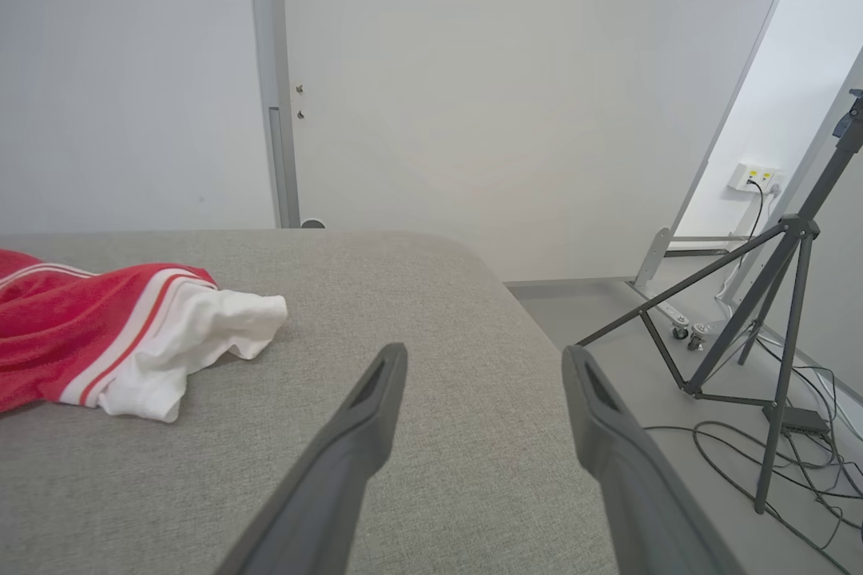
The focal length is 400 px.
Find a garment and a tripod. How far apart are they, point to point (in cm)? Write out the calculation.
Garment: pixel (91, 340), depth ≈ 22.0 cm
Tripod: pixel (797, 230), depth ≈ 68.1 cm
Offset across the image ≈ 79.6 cm
Depth offset = 68.1 - 22.0 = 46.1 cm
Straight-line distance = √(offset across the image² + depth offset²) = √(79.6² + 46.1²) = 92.0 cm
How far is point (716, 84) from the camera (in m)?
0.88
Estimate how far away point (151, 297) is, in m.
0.23
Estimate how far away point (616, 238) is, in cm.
108.5
